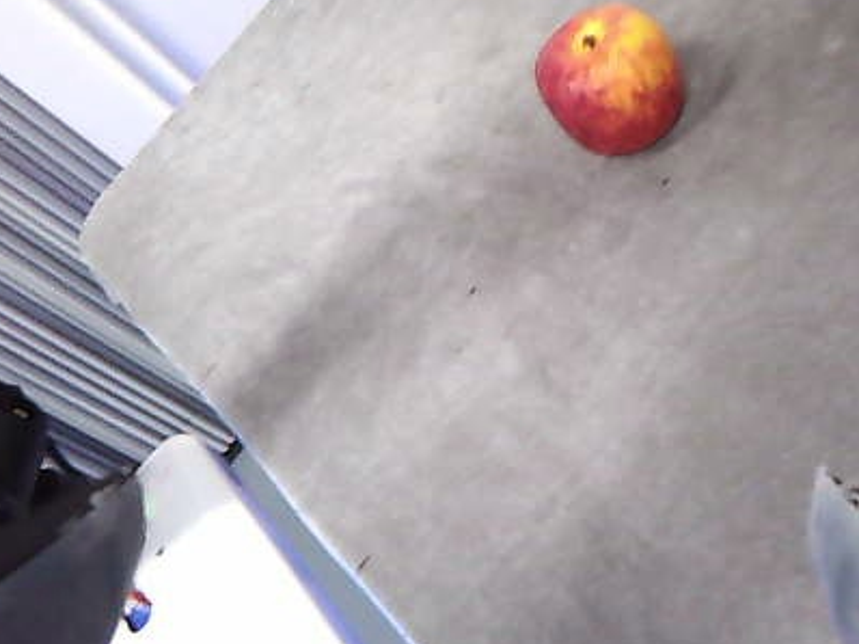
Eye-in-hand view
- would the apple located at x=609, y=78 be more than 200 mm across
= No
